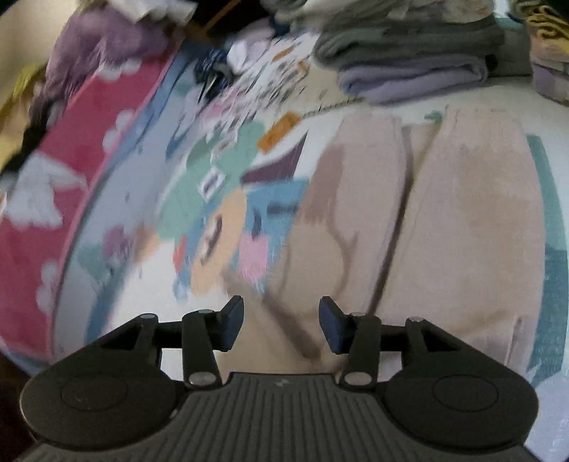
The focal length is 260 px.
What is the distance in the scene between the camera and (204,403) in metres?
0.048

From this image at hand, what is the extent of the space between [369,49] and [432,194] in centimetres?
18.8

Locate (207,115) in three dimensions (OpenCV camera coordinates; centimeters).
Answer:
(-22.6, -38.5, 75.4)

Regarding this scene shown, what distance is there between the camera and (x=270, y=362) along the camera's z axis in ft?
0.725

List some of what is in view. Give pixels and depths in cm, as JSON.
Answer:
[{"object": "play mat", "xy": [149, 291], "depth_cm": 47.2}, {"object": "garment", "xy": [444, 227], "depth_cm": 16.4}]

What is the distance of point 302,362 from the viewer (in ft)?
0.660

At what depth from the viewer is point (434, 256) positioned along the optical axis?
162 mm

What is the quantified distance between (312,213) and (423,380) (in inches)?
8.26

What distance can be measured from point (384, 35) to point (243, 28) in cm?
90.1

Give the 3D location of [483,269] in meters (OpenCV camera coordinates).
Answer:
(0.131, 0.020, 0.133)

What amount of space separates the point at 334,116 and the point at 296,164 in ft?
0.296

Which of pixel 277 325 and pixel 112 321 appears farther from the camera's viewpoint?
pixel 112 321

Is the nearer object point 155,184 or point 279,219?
point 279,219

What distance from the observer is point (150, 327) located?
0.249 feet

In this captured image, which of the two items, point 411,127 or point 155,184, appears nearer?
point 411,127

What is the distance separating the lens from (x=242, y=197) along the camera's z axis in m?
0.390

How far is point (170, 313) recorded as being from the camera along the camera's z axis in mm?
386

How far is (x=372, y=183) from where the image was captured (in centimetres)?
21.6
